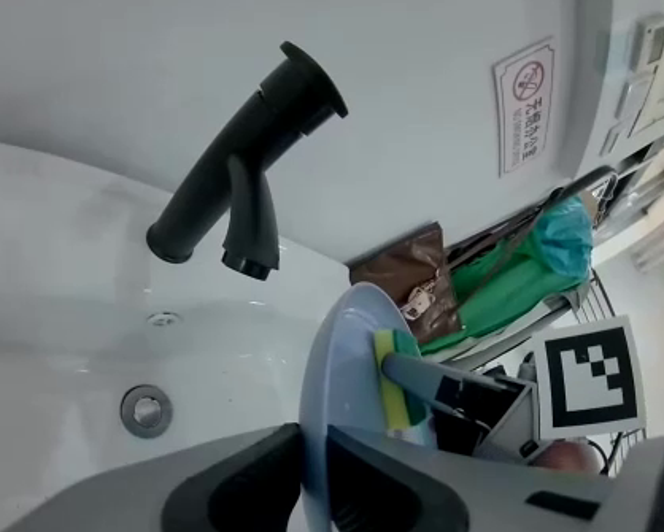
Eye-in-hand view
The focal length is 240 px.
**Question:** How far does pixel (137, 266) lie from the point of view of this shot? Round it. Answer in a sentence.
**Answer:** Measured from the camera, pixel (137, 266) is 17 cm away.

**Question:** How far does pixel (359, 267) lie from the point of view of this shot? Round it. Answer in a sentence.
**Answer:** Measured from the camera, pixel (359, 267) is 53 cm away.

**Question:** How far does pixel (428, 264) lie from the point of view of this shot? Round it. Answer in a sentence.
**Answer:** Measured from the camera, pixel (428, 264) is 52 cm away.

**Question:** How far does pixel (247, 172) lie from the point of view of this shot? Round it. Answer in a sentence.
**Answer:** Measured from the camera, pixel (247, 172) is 13 cm away.

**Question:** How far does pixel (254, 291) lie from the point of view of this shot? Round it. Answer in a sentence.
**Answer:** Measured from the camera, pixel (254, 291) is 27 cm away.

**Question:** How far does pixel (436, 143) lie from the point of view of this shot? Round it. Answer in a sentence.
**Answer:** Measured from the camera, pixel (436, 143) is 33 cm away.

